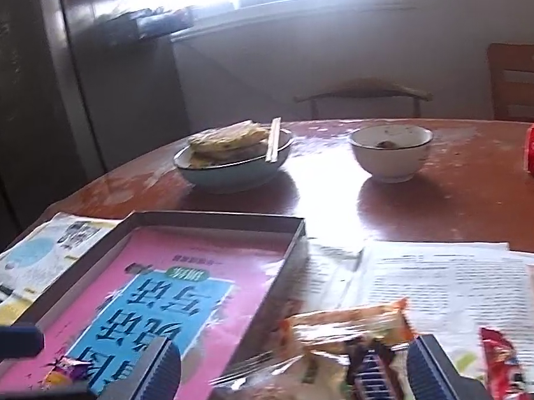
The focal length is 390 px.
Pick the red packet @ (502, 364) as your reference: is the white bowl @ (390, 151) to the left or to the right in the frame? left
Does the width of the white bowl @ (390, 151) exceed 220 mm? no
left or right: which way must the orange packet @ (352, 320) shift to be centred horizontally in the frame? left
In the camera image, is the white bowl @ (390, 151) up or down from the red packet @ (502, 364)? up
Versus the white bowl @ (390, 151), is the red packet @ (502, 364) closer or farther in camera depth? closer
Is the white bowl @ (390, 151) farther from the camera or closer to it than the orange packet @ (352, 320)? farther
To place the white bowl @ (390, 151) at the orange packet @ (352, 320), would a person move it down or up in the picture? down
